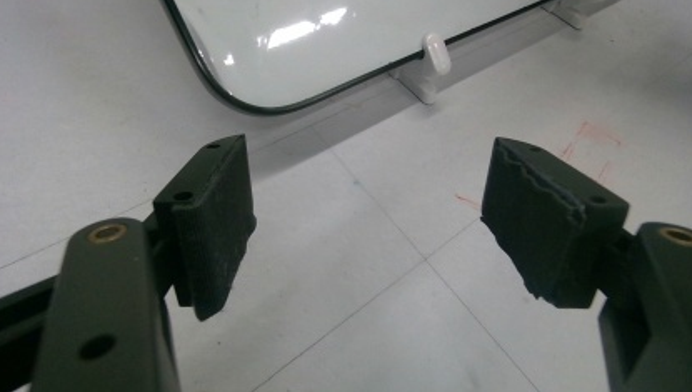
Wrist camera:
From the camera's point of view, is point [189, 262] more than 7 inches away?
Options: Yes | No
No
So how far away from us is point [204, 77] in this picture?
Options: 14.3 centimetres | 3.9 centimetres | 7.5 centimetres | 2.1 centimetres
14.3 centimetres
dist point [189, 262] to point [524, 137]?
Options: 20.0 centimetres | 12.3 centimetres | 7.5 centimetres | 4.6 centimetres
20.0 centimetres
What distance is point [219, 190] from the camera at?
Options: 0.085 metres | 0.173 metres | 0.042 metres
0.085 metres
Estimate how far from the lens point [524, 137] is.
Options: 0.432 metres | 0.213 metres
0.213 metres
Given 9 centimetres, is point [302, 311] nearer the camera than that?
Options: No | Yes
No
